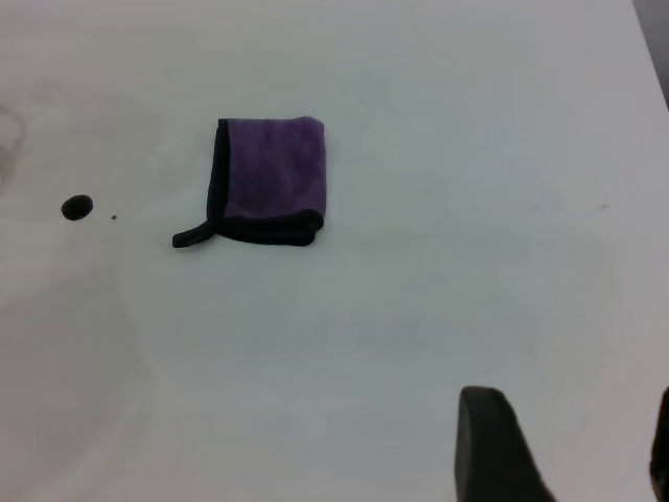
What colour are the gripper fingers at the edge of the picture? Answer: Black
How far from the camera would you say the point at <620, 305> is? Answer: 51.9 cm
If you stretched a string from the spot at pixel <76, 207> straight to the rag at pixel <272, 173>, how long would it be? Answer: 17.7 cm
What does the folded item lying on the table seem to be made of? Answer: Soft fabric
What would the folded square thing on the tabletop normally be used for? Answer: Wiping or cleaning surfaces
